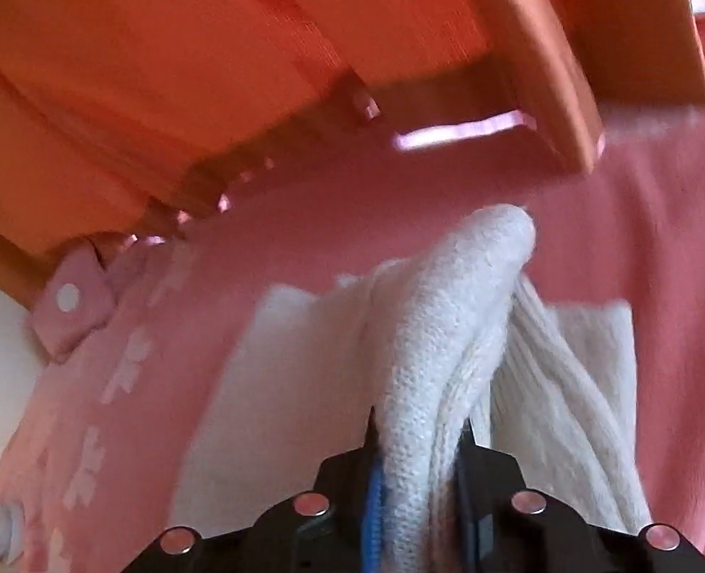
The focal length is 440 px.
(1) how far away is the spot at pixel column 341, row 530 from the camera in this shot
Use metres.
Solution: 0.076
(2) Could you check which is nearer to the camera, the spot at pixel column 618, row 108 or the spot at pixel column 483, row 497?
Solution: spot at pixel column 483, row 497
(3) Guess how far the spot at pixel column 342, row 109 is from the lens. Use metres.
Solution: 0.478
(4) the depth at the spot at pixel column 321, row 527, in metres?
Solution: 0.076
